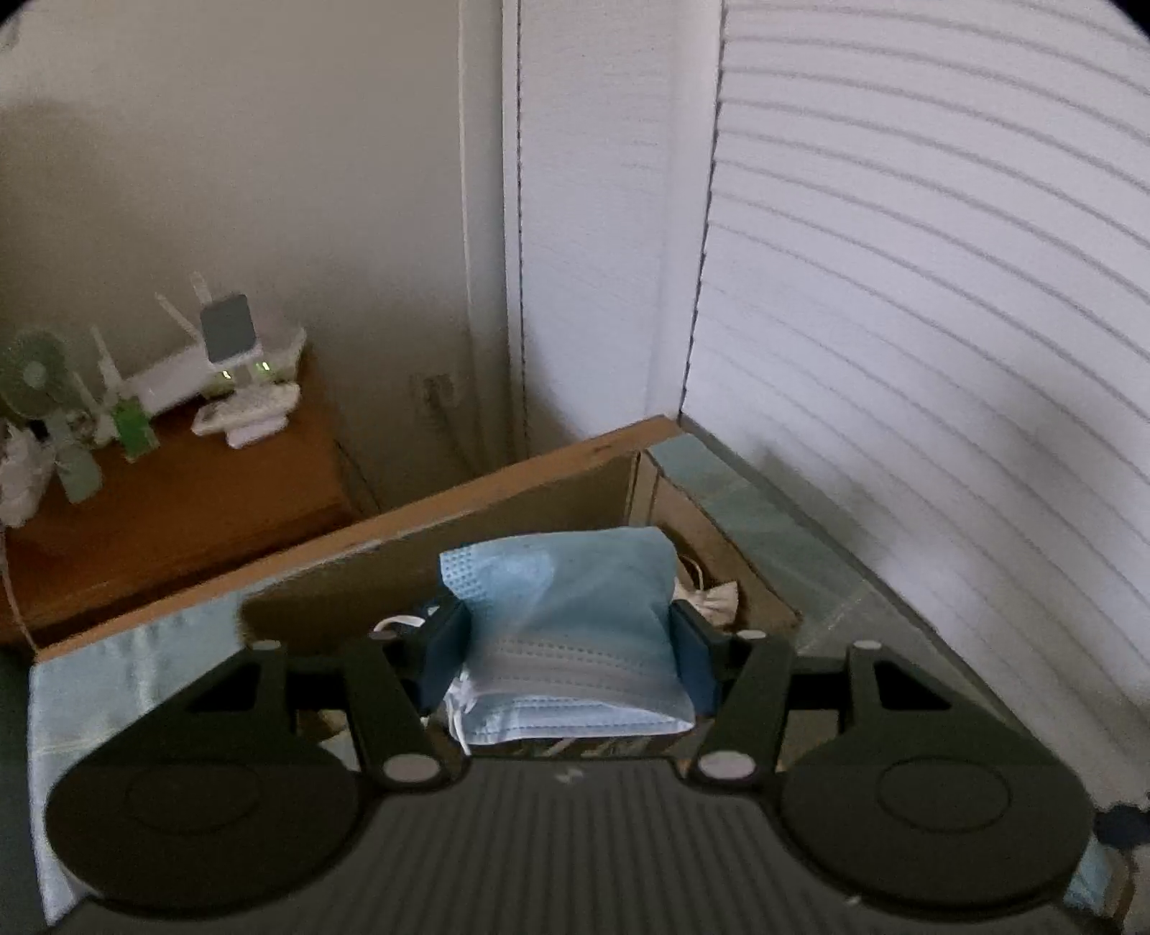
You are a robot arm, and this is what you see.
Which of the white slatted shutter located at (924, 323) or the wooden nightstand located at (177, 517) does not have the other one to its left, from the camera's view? the wooden nightstand
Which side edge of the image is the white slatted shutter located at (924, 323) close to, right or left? right
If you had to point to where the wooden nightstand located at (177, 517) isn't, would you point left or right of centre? right
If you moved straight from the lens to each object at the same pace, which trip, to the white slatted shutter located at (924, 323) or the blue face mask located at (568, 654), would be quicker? the blue face mask
